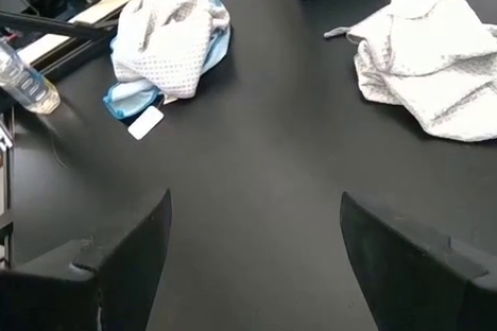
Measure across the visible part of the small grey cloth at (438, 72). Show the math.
True size: about 12.4 cm
Opposite edges: (414, 116), (473, 12)
Size in pixels = sqrt((473 - 414)^2 + (116 - 12)^2) = 120 px
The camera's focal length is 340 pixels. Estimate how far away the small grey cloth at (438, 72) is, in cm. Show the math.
Depth = focal length * true size / size in pixels = 340 * 12.4 / 120 = 35.1 cm
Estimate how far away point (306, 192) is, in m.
0.354
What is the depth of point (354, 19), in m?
0.470
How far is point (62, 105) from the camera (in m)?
0.595
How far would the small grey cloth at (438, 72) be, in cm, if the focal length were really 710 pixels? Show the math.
Depth = focal length * true size / size in pixels = 710 * 12.4 / 120 = 73.4 cm
